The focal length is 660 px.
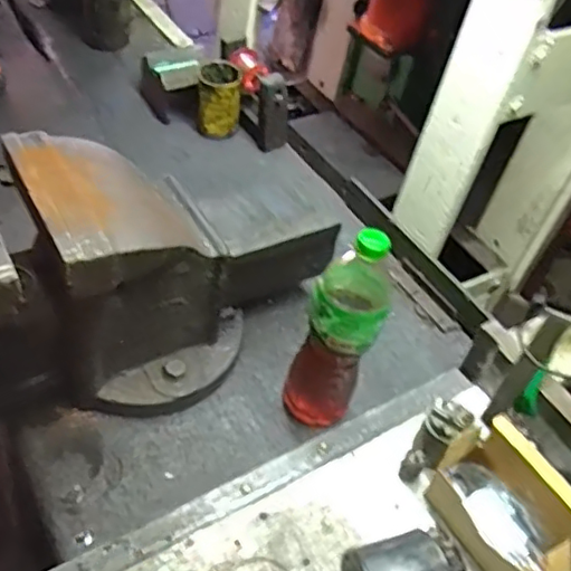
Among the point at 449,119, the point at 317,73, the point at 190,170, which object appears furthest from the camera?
the point at 317,73

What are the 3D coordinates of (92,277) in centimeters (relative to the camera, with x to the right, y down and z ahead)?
(-17.2, -0.7, 57.4)

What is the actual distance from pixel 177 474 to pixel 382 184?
88.5 centimetres

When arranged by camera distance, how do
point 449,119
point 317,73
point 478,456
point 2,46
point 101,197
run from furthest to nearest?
point 317,73, point 2,46, point 449,119, point 478,456, point 101,197

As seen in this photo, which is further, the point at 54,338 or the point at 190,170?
the point at 190,170

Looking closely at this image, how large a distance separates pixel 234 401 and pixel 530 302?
1.219 ft

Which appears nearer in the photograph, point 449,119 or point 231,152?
point 449,119

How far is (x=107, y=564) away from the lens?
24.87 inches

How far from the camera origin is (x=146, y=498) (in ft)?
2.332

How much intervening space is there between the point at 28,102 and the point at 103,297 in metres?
0.688

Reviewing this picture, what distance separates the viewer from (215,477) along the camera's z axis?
743mm

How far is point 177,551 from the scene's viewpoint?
0.645m

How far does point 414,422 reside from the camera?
79.0cm

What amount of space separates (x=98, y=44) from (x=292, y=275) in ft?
2.527

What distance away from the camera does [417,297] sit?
0.963m

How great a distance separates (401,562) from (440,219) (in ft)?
1.990

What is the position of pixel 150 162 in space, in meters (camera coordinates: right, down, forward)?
(-0.240, -0.218, 1.140)

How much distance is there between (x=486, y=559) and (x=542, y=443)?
190 mm

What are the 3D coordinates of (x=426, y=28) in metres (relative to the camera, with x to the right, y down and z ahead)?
(0.261, -0.478, 1.218)

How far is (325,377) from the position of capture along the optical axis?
0.745 m

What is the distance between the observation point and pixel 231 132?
3.844 ft

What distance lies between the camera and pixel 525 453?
2.186 ft

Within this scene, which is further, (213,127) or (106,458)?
(213,127)
